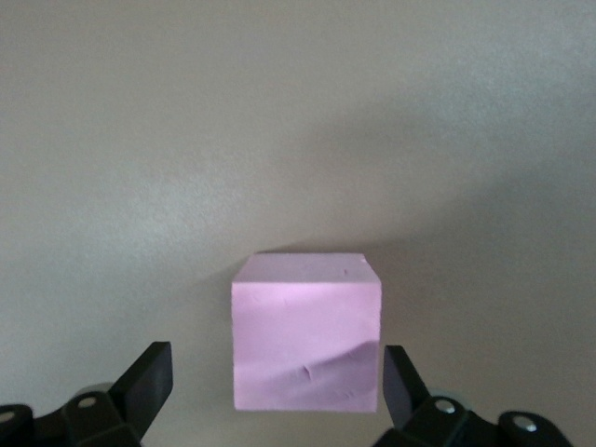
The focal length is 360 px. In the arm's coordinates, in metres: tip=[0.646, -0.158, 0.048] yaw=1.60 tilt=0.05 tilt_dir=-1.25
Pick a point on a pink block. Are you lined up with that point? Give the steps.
Pink block: at (307, 332)
Spot straight below the gripper: (278, 363)
Offset right in the image ≈ 0.015 m
Offset up in the image ≈ 0.018 m
Image right, in the arm's axes = (cos(yaw), sin(yaw)) = (cos(1.60), sin(1.60)) = (-0.029, 1.000)
Image up, in the arm's axes = (-sin(yaw), cos(yaw)) = (-1.000, -0.029)
Move = offset right × image right + offset up × image up = 0.015 × (-0.029, 1.000) + 0.018 × (-1.000, -0.029) = (-0.018, 0.014) m
Goal = tip + move = (0.646, -0.158) + (-0.018, 0.014) = (0.628, -0.144) m
Distance to move = √((-0.018)² + 0.014²) = 0.023 m
Lined up (within 0.02 m)? 0.023 ≥ 0.02, so no
